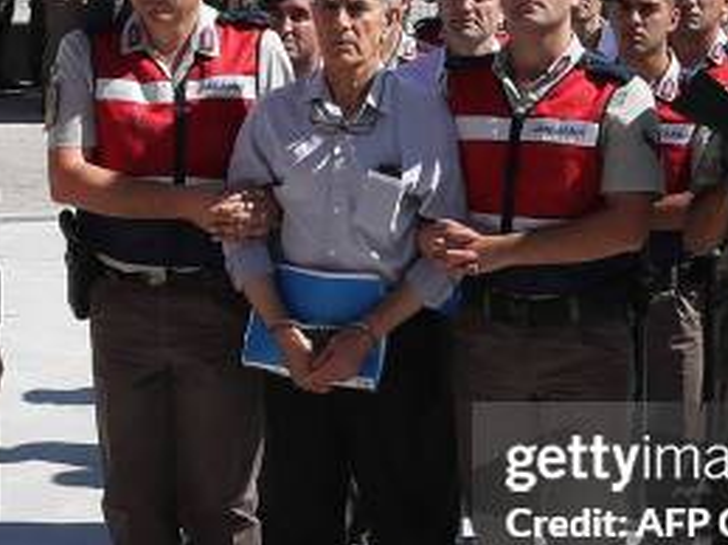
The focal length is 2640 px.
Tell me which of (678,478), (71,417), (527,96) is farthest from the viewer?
(71,417)

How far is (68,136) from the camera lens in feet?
20.0

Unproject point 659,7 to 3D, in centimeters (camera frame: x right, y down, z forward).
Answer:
(75, -68, 674)

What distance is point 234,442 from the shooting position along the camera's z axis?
616cm

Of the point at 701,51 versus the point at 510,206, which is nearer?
the point at 510,206

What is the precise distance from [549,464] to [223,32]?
4.20 ft

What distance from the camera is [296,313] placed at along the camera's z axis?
587 centimetres

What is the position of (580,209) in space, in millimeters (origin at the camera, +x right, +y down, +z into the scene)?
(477, -139, 5827)

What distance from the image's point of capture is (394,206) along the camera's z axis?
5765 millimetres

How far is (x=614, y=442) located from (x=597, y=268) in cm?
39

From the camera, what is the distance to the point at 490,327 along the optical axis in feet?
19.3

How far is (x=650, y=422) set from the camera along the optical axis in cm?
712

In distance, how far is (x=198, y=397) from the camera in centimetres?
614

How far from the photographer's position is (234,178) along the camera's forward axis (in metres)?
5.93

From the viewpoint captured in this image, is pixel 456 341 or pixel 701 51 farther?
pixel 701 51

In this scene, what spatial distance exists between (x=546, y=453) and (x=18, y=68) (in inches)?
539

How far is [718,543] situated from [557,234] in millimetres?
1175

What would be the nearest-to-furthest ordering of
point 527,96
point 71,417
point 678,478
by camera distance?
point 527,96
point 678,478
point 71,417

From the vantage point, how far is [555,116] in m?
5.80

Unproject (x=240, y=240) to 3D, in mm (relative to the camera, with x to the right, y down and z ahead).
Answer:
(-274, -72, 5852)

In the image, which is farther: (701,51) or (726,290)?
(701,51)

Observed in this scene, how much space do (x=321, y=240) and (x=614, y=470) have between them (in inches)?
32.6

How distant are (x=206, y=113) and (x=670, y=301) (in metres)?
1.56
